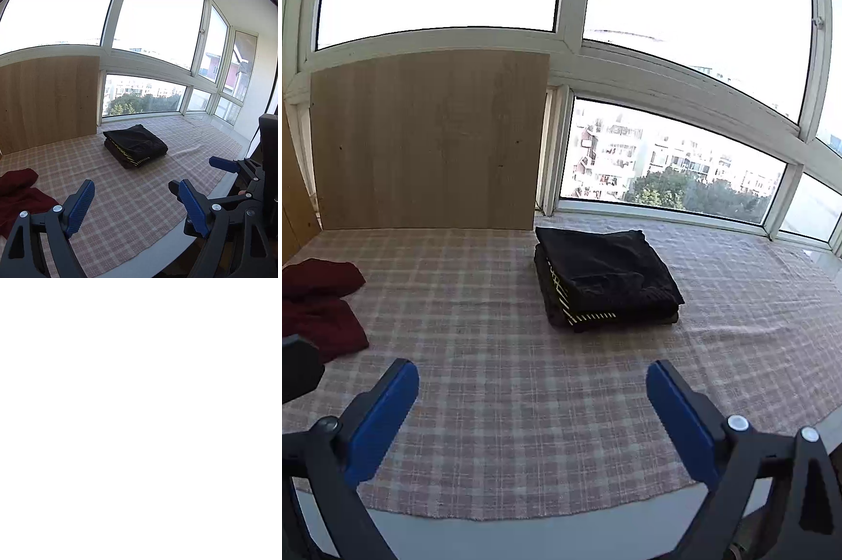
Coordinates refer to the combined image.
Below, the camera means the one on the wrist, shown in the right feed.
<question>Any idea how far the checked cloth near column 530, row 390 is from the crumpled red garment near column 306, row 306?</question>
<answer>around 40.7 cm</answer>
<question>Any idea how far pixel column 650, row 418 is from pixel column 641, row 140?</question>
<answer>around 65.5 cm</answer>
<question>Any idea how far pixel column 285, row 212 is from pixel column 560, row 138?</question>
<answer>around 66.0 cm</answer>
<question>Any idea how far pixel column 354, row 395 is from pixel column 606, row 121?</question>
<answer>around 75.8 cm</answer>
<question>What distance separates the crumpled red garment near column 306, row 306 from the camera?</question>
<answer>around 36.4 cm</answer>
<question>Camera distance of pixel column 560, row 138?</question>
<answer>around 62.8 cm</answer>
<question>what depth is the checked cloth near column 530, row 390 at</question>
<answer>around 37.2 cm</answer>
